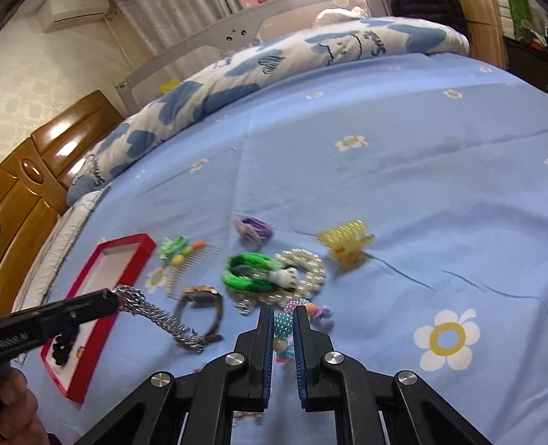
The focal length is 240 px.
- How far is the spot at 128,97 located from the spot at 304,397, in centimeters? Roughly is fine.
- Approximately 207 centimeters.
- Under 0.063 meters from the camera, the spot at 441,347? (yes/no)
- No.
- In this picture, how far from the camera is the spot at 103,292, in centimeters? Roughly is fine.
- Approximately 14 centimeters.
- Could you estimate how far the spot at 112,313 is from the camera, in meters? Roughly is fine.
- Approximately 0.14 meters.
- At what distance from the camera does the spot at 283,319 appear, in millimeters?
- Approximately 133 millimeters.
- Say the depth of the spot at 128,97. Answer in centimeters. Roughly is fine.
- Approximately 144 centimeters.
